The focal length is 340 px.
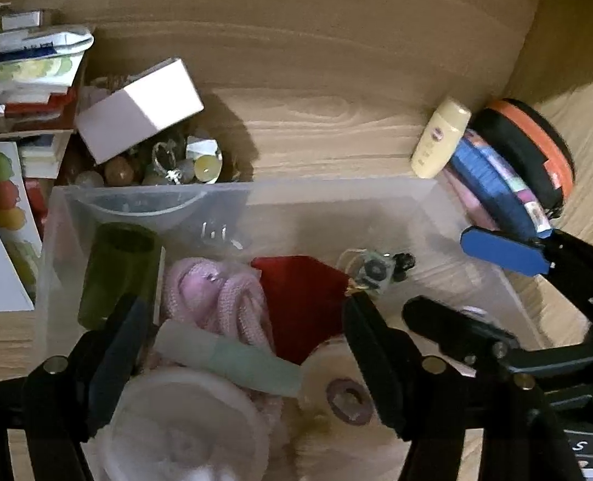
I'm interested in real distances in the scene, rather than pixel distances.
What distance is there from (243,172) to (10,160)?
0.689ft

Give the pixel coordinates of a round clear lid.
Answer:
(186, 443)

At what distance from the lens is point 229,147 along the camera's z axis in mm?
291

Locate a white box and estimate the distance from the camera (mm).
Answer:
[141,109], 161 mm

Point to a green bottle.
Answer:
[119, 272]

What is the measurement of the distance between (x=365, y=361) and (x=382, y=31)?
11.15 inches

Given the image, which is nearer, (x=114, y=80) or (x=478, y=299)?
(x=114, y=80)

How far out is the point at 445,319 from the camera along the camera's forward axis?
13.1 cm

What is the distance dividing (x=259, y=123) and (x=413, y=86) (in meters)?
0.179

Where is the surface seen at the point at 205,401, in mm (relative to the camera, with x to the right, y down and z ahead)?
(-32, 61, 113)

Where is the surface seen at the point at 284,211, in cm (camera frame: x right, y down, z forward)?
(-0.7, -1.8, 20.9)

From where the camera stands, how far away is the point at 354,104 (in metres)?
0.314

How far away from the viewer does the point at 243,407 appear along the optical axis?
11.6 centimetres

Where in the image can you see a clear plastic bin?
(355, 196)

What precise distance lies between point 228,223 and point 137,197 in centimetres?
6.2

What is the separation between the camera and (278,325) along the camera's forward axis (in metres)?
0.202

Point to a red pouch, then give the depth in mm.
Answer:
(300, 301), 213 mm

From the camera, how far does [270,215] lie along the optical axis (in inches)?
8.21

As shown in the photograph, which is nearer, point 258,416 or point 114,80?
point 258,416

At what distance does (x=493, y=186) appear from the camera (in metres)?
0.323

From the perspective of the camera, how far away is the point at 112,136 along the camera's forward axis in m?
0.162

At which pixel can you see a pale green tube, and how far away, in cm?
(239,360), 14.6 cm

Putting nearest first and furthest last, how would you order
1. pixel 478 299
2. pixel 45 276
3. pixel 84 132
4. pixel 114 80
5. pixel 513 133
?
pixel 45 276
pixel 84 132
pixel 114 80
pixel 478 299
pixel 513 133
